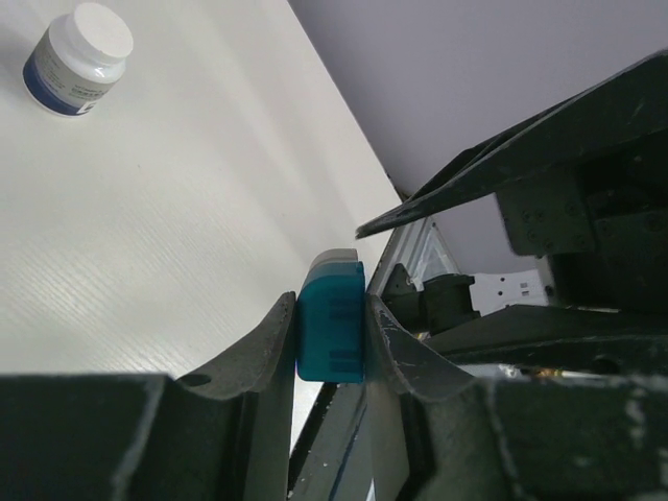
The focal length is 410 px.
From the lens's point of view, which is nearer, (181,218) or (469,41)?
(181,218)

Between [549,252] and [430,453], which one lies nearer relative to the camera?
[430,453]

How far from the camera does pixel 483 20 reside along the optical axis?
2.010 ft

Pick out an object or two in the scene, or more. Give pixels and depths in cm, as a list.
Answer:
- small white capped bottle [78, 44]: 27.0 cm
- containers [331, 329]: 13.3 cm

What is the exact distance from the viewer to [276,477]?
0.304ft

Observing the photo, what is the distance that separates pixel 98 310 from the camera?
312 millimetres

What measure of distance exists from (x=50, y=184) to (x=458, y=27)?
0.599 m

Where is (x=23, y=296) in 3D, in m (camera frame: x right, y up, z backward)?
(-0.216, -0.030, -0.277)

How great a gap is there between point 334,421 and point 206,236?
26.6 centimetres

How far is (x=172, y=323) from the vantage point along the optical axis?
0.358 meters

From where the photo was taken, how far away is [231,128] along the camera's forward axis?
468 mm

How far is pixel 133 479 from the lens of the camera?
37 millimetres

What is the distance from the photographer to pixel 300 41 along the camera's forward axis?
62.5 centimetres

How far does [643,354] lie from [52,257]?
354 millimetres

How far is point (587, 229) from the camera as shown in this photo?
0.547 feet

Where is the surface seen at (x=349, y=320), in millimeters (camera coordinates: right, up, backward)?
(4, -22, -133)

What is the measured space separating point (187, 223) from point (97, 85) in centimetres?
14.0

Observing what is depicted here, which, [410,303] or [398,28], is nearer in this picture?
[410,303]
